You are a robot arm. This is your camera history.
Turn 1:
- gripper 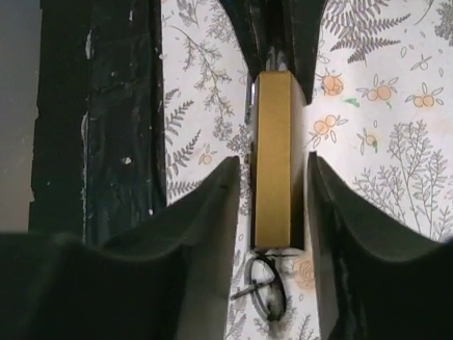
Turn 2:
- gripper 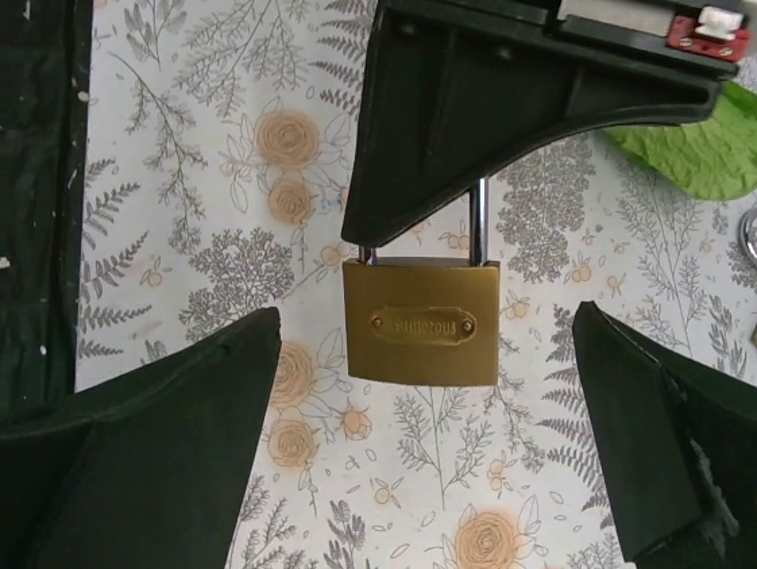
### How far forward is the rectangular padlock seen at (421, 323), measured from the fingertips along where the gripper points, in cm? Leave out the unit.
2.0

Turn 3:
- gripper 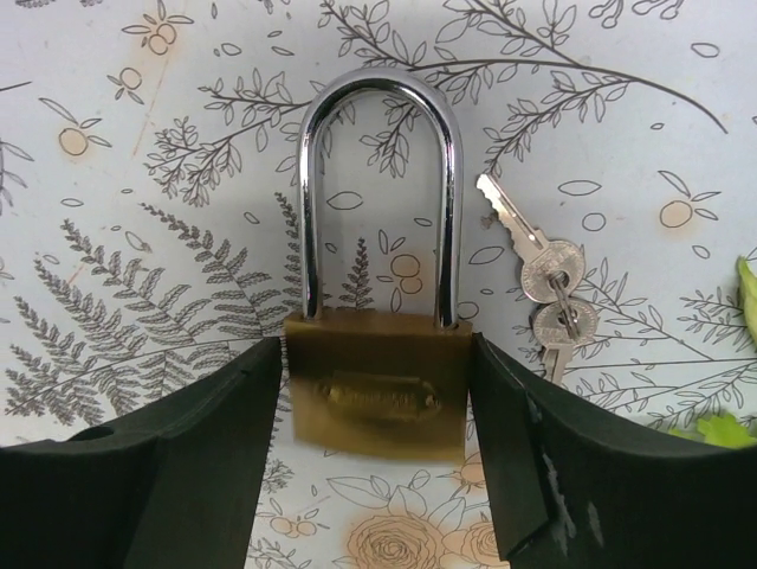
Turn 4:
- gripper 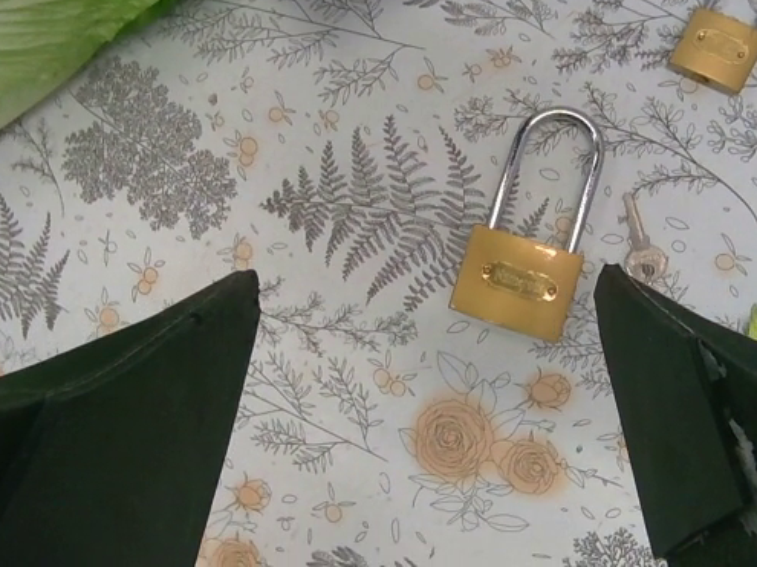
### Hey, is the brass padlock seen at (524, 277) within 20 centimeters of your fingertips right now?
yes

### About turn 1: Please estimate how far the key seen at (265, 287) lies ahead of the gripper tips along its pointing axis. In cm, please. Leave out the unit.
1.8

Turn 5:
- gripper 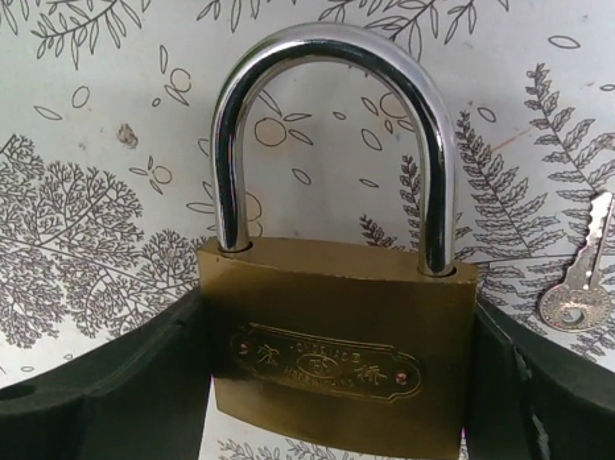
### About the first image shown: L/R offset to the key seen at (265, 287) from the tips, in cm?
0.8 left

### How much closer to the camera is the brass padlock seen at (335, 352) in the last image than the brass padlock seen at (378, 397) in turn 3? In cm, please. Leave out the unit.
2.1

